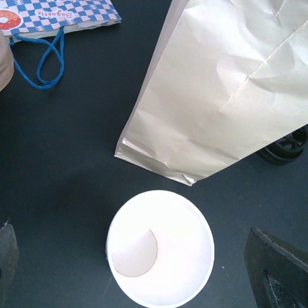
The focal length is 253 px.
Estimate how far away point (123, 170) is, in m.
0.328
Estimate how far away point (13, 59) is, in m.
0.295
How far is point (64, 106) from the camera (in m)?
0.341
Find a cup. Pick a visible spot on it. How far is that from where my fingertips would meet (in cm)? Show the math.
Where the fingertips would meet: at (131, 242), depth ≈ 9.6 cm
Cup: at (160, 247), depth ≈ 29.3 cm
Ahead = object depth - fingertip depth = 29.3 - 9.6 = 19.7 cm
Right of the fingertips ≈ 3.4 cm
Down from the fingertips ≈ 7.4 cm
Total distance = sqrt(ahead^2 + right^2 + down^2) = sqrt(19.7^2 + 3.4^2 + 7.4^2) = 21.3 cm
